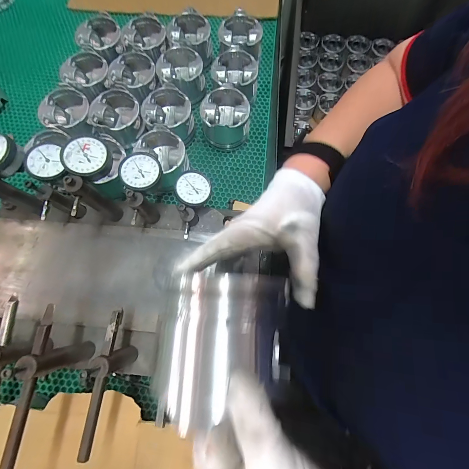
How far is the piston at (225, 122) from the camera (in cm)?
56.1
